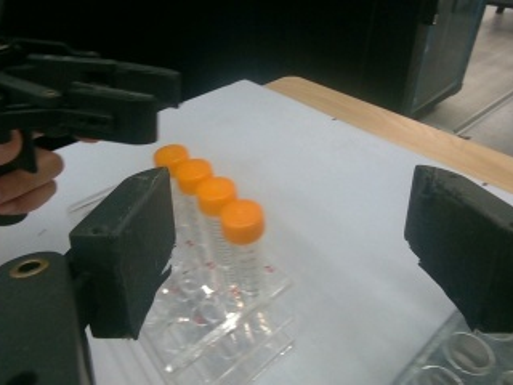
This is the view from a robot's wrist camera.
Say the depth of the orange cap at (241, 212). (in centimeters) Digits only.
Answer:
16
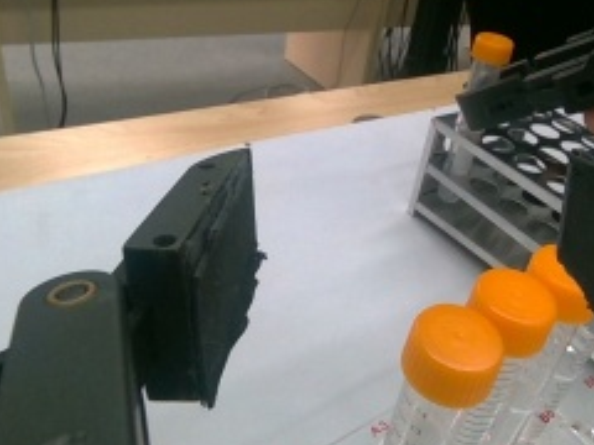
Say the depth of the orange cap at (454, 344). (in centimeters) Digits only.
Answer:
11
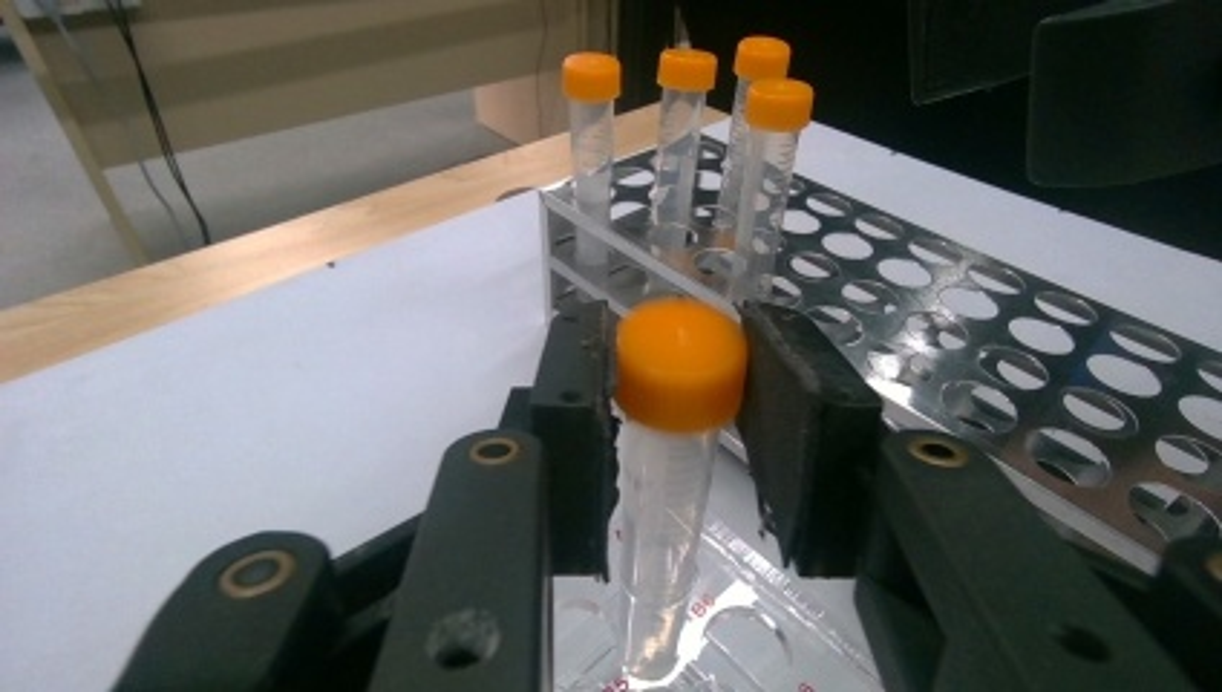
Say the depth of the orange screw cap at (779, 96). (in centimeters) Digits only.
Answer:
19
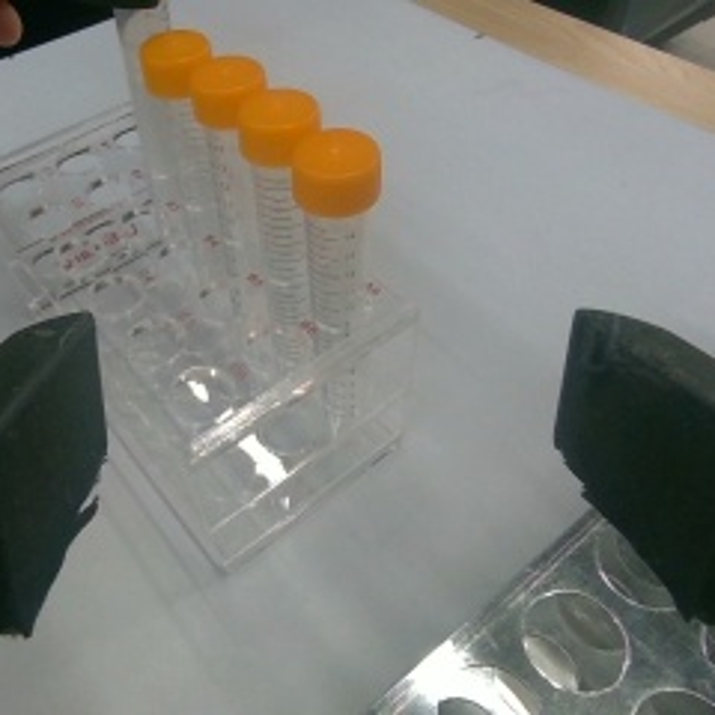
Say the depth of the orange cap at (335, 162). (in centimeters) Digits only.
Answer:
14
